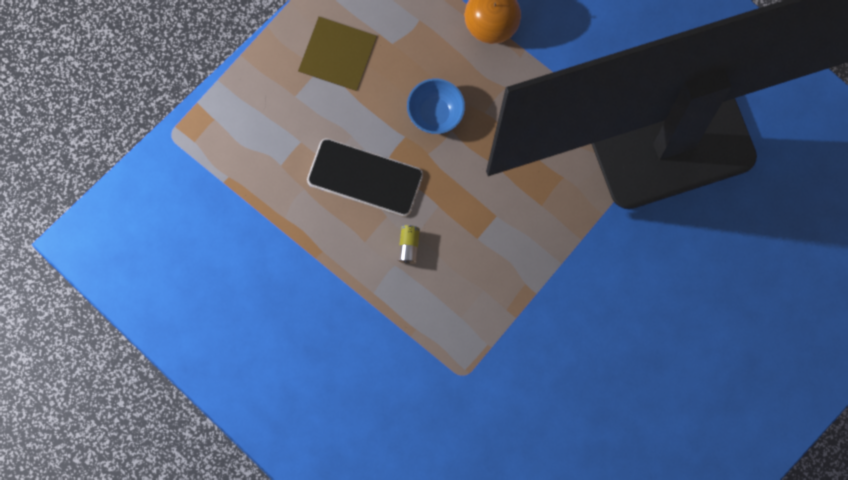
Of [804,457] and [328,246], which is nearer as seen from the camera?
[328,246]

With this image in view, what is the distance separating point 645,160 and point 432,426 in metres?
0.488

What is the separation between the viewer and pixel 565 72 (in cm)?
222.3

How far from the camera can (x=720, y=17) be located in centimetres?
274.7

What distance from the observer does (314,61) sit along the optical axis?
2.706m

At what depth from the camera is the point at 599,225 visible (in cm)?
266.2

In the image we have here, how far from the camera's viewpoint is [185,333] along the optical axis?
260.3 cm

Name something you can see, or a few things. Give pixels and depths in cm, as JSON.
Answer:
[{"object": "tile", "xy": [337, 53], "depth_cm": 271.0}, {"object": "bowl", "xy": [435, 106], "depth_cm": 269.3}]

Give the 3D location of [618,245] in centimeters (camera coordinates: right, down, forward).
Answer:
(27.5, 0.8, 265.6)

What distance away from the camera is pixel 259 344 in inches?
102.47

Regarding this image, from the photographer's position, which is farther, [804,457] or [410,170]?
[804,457]

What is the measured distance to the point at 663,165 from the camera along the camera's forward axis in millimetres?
2677

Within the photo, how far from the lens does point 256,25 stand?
3461mm

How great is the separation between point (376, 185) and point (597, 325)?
36.8 centimetres

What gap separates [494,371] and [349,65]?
0.490 meters

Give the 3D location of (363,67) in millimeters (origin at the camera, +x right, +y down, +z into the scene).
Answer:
(-87, -248, 2706)

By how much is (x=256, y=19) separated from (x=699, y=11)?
1012mm
